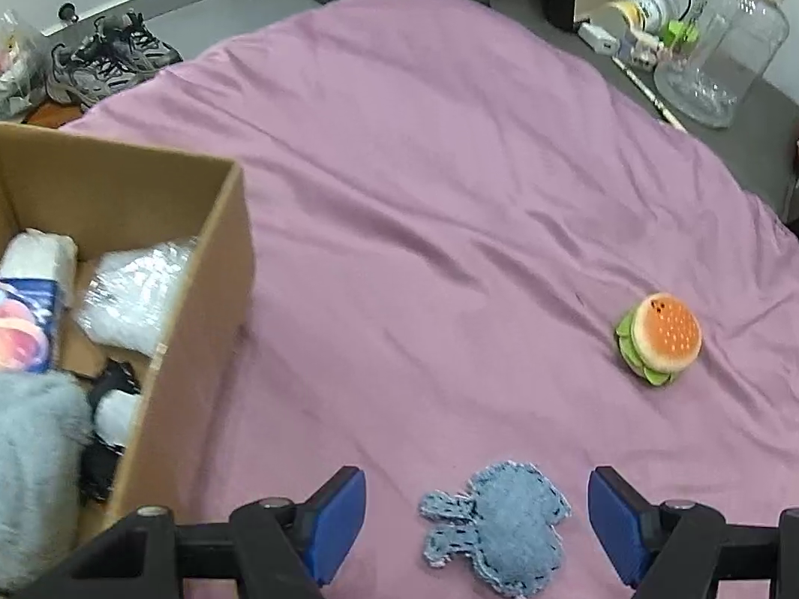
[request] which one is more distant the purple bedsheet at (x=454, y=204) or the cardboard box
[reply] purple bedsheet
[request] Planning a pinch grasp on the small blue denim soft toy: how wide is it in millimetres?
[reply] 70
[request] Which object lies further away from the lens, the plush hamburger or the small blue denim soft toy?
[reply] plush hamburger
